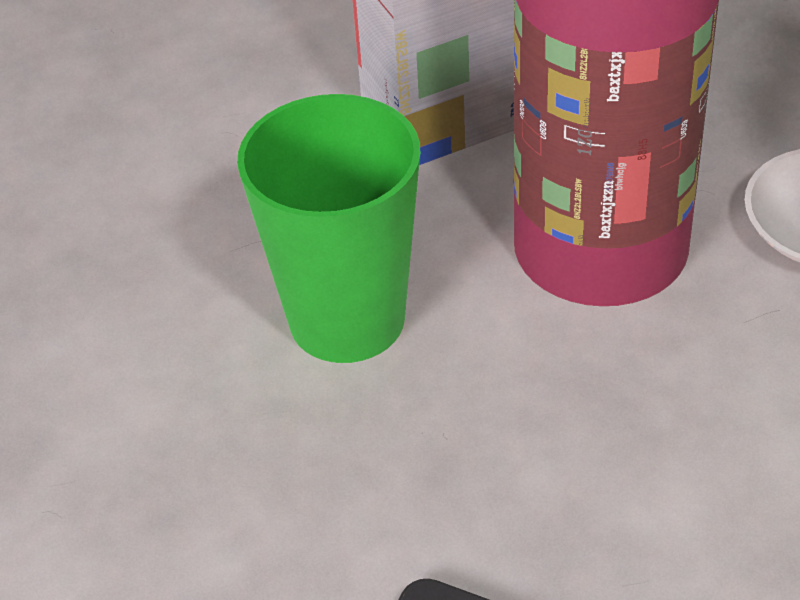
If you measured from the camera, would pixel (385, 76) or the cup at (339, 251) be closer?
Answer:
The cup at (339, 251).
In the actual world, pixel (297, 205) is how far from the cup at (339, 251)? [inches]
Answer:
About 2.8 inches.
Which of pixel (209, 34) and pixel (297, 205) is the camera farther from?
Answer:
Pixel (209, 34).
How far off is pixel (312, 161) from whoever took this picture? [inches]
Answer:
About 29.0 inches.
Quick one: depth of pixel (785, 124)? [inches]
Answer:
About 33.6 inches.
